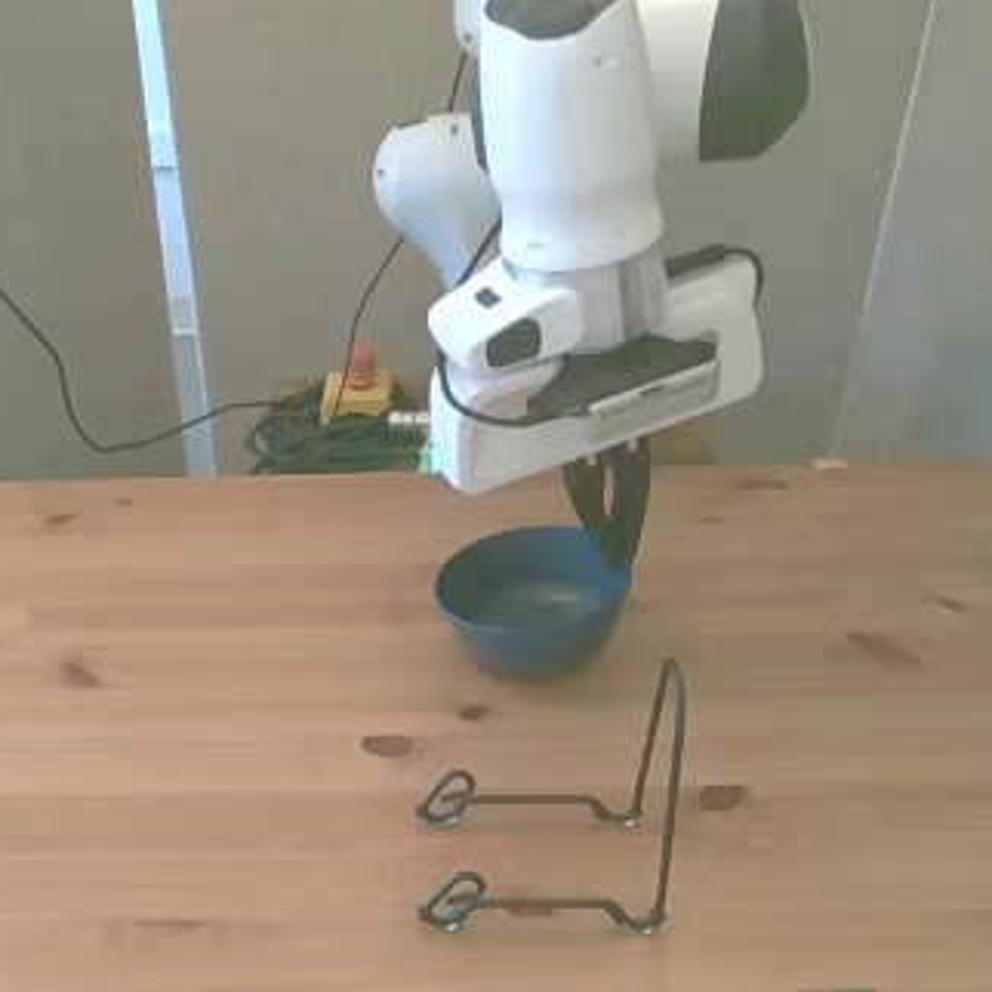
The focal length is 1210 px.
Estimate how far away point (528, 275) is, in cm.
63.3
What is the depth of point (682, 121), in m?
0.645
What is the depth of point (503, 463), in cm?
69.1
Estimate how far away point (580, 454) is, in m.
0.712
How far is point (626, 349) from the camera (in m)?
0.660
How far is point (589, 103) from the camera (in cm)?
57.0
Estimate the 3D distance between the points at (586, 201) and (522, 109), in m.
0.055
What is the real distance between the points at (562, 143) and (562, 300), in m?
0.081
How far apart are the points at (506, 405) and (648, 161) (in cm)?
14.7
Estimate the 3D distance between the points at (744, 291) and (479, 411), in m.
0.165
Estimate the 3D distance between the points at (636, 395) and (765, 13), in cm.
20.5
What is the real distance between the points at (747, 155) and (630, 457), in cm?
17.8
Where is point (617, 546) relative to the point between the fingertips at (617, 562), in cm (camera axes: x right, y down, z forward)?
-0.5, -1.0, -2.1
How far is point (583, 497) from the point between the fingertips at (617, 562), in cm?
6.6
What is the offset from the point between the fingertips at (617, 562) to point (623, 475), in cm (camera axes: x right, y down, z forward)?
-0.8, -5.2, -4.8
